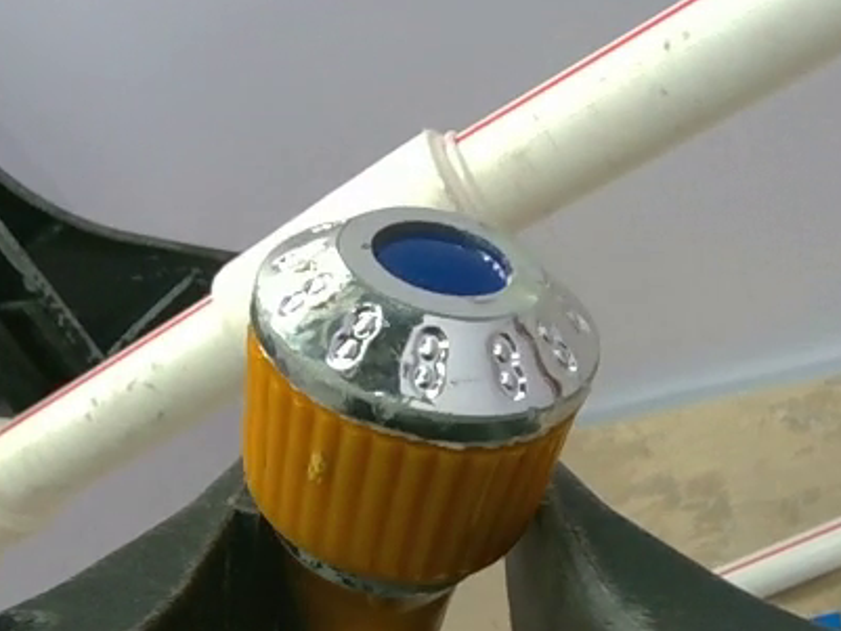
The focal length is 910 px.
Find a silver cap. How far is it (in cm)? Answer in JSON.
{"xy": [418, 323], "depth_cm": 9.3}
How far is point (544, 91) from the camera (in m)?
0.187
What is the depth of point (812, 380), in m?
0.636
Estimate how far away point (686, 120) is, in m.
0.180
